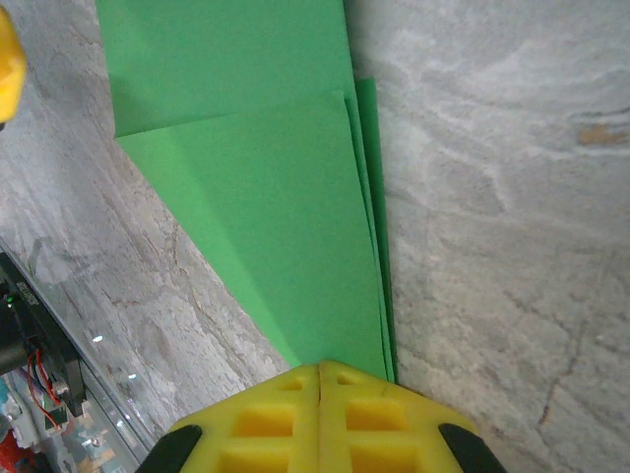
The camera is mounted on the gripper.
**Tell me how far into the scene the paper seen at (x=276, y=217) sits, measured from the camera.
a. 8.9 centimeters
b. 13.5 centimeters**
a

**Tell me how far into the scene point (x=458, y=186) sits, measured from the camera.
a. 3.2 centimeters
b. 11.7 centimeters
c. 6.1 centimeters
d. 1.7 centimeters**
c

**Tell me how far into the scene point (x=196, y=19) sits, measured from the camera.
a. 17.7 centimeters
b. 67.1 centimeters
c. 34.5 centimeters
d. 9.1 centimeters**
d

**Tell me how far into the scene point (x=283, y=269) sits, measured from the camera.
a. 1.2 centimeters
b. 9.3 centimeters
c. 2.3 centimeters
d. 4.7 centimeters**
b

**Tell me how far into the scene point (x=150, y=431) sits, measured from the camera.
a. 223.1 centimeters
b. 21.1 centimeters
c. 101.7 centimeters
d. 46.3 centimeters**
b

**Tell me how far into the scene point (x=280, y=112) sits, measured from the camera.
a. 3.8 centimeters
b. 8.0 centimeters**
b

